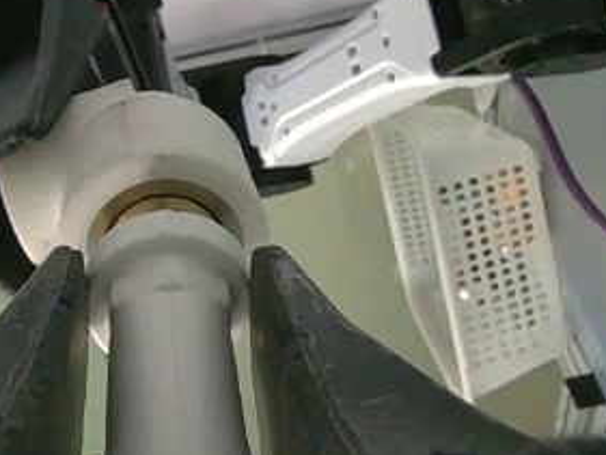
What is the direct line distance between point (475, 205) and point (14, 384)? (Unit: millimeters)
760 millimetres
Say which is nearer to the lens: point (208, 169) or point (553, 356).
Point (208, 169)
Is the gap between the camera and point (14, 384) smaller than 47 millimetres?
No
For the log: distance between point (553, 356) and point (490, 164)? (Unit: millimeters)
183 millimetres
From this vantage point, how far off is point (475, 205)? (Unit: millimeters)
826 millimetres
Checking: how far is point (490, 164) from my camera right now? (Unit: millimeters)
822 millimetres
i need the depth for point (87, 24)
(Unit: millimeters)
202 millimetres
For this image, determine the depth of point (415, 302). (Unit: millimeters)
1132 millimetres
